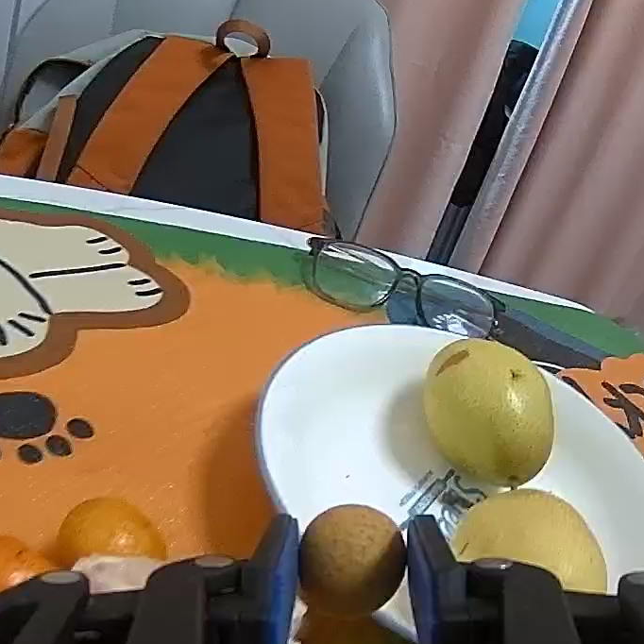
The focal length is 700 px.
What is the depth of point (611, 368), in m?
0.51
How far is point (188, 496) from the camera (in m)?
0.29
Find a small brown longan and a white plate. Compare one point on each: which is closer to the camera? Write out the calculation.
Small brown longan: at (353, 546), depth ~ 13.2 cm
White plate: at (343, 432), depth ~ 32.9 cm
Comparison: 13.2 < 32.9
Closer to the camera: small brown longan
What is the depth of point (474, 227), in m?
1.77
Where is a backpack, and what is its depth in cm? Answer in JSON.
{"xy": [160, 115], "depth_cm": 67.1}
